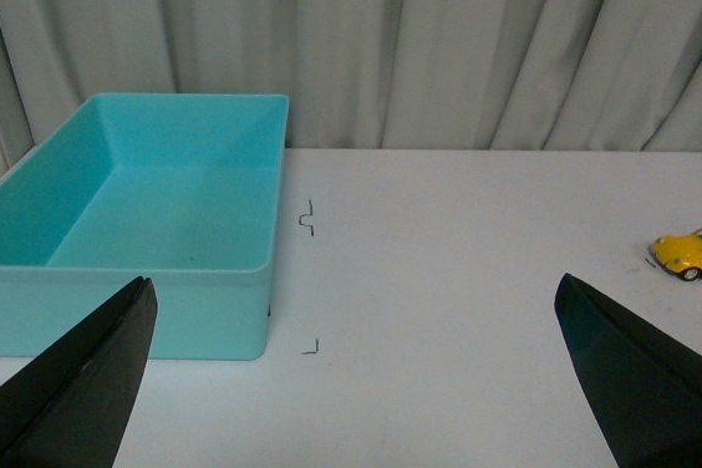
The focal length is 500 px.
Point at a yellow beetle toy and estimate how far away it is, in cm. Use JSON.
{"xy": [678, 253], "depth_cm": 47.2}
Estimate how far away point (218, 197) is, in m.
0.574
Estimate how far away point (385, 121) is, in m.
0.638
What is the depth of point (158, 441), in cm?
33.2
